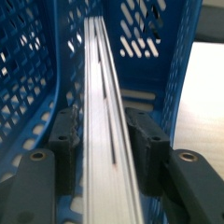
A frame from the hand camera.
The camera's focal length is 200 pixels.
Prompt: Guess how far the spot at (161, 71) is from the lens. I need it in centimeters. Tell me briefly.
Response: The distance from the camera to the spot at (161, 71) is 27.7 cm.

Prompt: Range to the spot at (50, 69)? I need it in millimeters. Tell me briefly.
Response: Relative to the camera, the spot at (50, 69) sits at a depth of 294 mm.

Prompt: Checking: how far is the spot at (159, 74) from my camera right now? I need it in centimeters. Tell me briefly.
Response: The distance between the lens and the spot at (159, 74) is 28.1 cm.

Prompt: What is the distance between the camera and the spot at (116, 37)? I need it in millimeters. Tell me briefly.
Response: The camera is separated from the spot at (116, 37) by 257 mm.

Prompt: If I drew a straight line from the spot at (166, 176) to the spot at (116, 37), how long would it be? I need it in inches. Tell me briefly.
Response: The estimated distance from the spot at (116, 37) to the spot at (166, 176) is 8.6 in.

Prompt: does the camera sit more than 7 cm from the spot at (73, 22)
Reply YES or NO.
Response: YES.

